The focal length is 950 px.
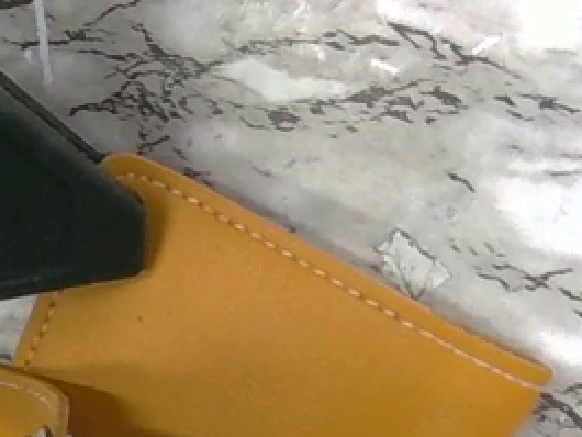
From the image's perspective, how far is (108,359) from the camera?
6.11 inches

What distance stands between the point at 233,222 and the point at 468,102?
40 mm

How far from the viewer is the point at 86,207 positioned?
14.3 cm

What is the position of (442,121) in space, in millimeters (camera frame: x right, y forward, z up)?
(22, 158, 14)

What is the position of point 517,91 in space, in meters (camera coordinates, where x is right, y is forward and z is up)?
(0.033, 0.155, 0.018)

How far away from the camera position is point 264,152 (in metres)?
0.17

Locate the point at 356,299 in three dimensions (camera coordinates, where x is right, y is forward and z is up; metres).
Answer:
(0.009, 0.150, -0.013)

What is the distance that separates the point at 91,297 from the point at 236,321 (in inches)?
0.99

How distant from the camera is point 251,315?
152 mm

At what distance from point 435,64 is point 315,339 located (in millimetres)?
46

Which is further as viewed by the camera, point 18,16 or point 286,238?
point 18,16

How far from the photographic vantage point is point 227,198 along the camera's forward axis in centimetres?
16.6

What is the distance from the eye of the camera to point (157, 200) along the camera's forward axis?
6.13 inches

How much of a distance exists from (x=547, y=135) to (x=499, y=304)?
26 millimetres

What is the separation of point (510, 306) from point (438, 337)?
0.047 feet

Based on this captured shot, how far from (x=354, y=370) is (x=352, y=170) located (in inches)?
1.31

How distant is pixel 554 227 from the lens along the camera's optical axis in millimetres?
155

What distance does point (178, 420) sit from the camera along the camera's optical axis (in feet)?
0.50

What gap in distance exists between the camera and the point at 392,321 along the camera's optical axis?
149 millimetres
